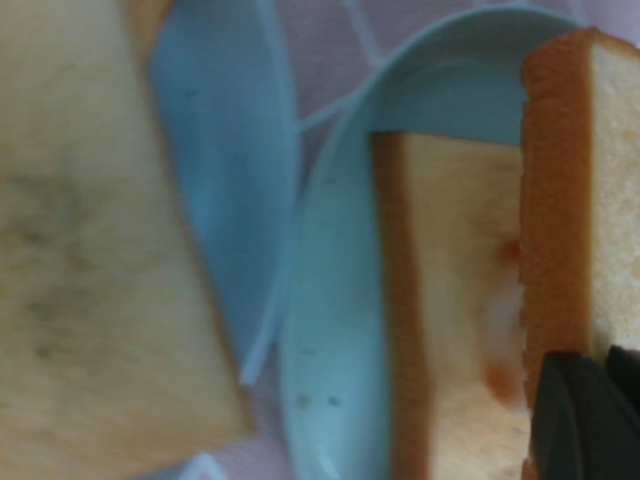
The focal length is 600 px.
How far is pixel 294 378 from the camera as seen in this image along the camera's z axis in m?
0.153

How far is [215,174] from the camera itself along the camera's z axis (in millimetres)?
135

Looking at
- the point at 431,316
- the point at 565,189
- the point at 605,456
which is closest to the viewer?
the point at 605,456

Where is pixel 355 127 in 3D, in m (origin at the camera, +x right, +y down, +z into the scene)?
(0.010, -0.031, 0.166)

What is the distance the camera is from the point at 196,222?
134 mm

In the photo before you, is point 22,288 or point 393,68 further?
point 393,68

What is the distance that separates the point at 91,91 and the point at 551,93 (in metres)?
0.080

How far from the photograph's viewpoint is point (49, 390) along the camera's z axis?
0.093m

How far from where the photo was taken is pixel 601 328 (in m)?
0.105

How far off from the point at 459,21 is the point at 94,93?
4.50 inches

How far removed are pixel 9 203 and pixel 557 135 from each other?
91mm

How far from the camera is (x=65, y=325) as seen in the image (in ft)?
0.311

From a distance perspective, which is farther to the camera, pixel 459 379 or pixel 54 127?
pixel 459 379

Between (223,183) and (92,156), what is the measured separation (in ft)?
0.129

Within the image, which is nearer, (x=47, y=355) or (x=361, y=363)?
(x=47, y=355)

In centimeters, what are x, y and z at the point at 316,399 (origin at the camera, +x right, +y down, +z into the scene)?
(-0.1, 4.1, 15.7)

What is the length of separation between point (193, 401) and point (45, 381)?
23 millimetres

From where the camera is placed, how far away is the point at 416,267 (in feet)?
0.511

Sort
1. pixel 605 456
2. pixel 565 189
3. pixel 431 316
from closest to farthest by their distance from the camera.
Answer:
pixel 605 456 → pixel 565 189 → pixel 431 316

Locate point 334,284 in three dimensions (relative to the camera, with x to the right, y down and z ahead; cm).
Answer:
(0.4, 1.2, 16.1)

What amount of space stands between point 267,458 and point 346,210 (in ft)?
0.220

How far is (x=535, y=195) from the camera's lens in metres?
0.111

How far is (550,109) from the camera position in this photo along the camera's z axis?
109 millimetres
